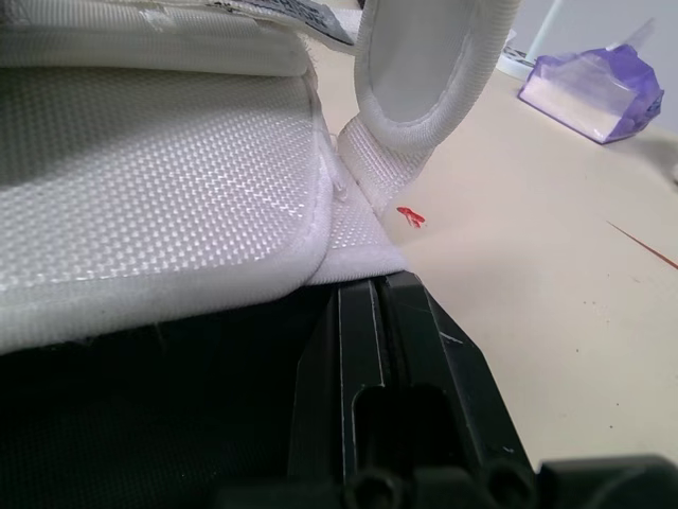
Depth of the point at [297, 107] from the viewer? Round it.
10 cm

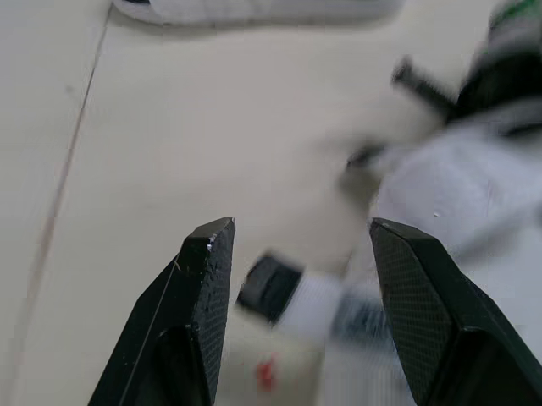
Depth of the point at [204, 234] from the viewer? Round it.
8 cm

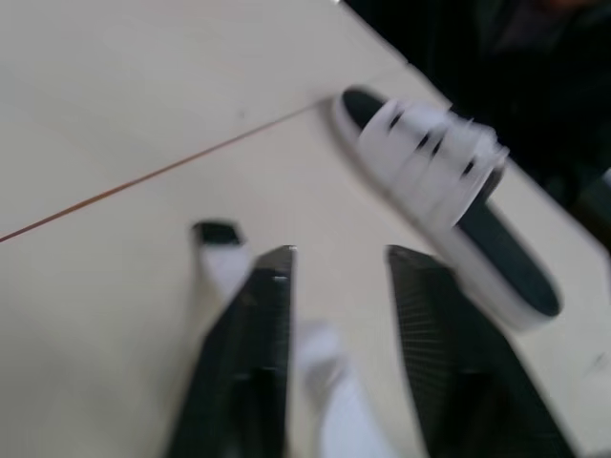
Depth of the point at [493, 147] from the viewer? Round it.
29 cm

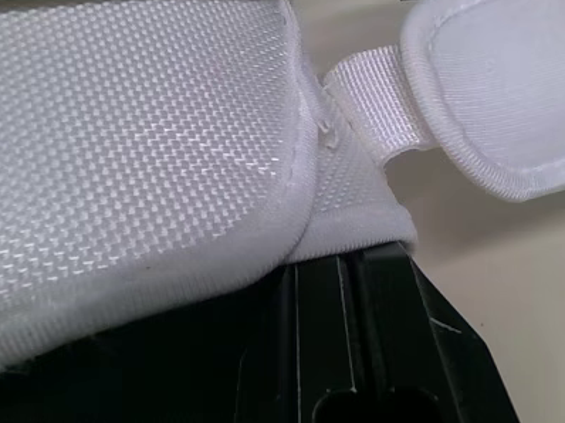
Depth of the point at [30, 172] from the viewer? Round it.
7 cm

